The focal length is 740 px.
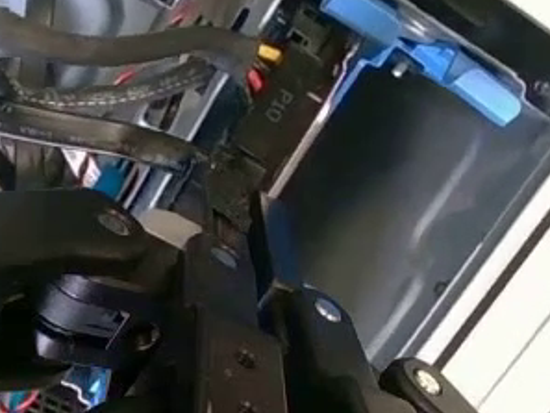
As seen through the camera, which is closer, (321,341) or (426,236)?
(321,341)

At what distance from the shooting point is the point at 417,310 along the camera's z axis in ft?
0.607

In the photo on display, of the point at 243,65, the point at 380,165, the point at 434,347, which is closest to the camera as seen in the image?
the point at 243,65

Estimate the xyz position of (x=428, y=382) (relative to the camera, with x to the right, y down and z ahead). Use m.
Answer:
(0.025, 0.029, 0.120)

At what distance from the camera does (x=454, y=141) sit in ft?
0.695

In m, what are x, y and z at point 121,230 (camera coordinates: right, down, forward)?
(-0.023, 0.004, 0.109)

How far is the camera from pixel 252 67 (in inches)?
6.00

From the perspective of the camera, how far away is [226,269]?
0.384ft

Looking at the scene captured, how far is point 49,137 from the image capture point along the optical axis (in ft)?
0.495

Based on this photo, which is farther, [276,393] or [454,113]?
[454,113]

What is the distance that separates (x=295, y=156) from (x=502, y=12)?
5.1 cm

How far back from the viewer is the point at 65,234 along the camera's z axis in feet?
0.331

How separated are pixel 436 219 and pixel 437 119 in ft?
0.124

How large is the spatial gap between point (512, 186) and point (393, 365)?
0.231ft

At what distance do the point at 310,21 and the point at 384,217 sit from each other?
0.083 meters

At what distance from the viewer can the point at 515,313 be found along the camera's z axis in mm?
373

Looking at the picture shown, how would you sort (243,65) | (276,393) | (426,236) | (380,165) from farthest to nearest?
1. (380,165)
2. (426,236)
3. (243,65)
4. (276,393)

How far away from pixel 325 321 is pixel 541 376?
0.303 meters

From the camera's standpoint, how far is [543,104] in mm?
169

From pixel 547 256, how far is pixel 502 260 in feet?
0.704

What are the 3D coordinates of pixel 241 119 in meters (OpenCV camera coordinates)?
(-0.007, -0.018, 0.156)

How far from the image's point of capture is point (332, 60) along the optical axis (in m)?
0.160

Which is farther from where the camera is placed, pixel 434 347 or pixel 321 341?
pixel 434 347
